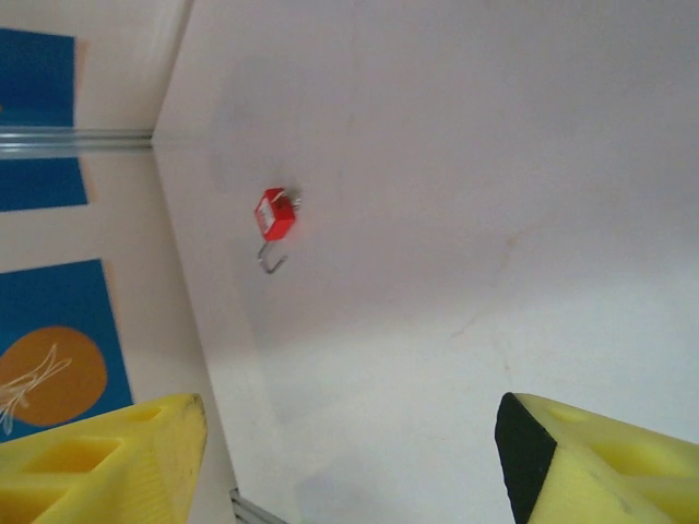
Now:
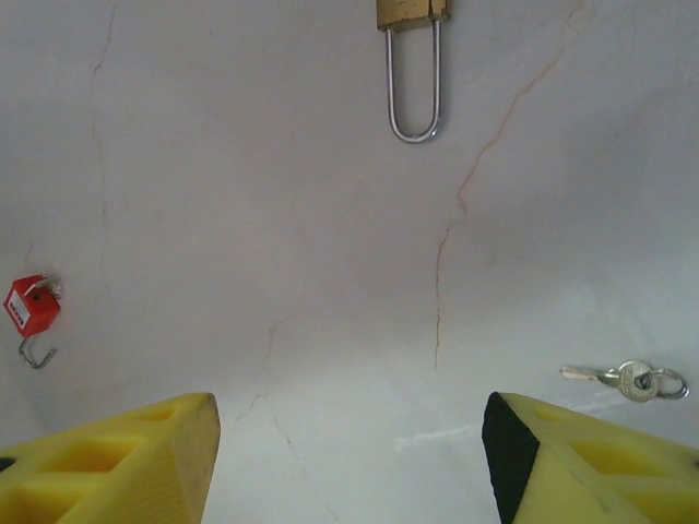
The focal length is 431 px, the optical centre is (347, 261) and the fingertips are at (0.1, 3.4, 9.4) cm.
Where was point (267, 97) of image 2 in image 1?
out of view
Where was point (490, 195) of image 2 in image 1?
out of view
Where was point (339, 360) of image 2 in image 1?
[592, 279]
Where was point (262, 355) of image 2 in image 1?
[494, 268]
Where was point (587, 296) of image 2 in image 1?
out of view
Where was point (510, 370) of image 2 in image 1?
out of view
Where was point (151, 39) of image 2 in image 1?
out of view
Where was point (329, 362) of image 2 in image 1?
[578, 281]
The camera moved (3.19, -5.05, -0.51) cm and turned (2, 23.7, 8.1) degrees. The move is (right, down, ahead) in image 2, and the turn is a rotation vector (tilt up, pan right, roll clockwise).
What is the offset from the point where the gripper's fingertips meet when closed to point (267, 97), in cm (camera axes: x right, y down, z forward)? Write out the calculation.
In image 1: out of view, so can't triangulate
Estimated depth: about 22.4 cm
Right of the camera = (x - centre x) * depth / focal length = (267 - 347) * 22.4 / 431 = -4.2 cm
Down from the camera = (y - centre y) * depth / focal length = (97 - 261) * 22.4 / 431 = -8.5 cm
Offset = (right, down, depth) - fingertips = (-4.2, -8.5, 22.4) - (0.1, 3.4, 9.4) = (-4.3, -11.9, 13.0) cm
Between the fingers? no
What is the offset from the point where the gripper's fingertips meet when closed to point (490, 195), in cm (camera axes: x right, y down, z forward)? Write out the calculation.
In image 1: out of view, so can't triangulate
Estimated depth: about 18.2 cm
Right of the camera = (x - centre x) * depth / focal length = (490 - 347) * 18.2 / 431 = 6.0 cm
Down from the camera = (y - centre y) * depth / focal length = (195 - 261) * 18.2 / 431 = -2.8 cm
Offset = (right, down, depth) - fingertips = (6.0, -2.8, 18.2) - (0.1, 3.4, 9.4) = (5.9, -6.2, 8.8) cm
Between the fingers? no
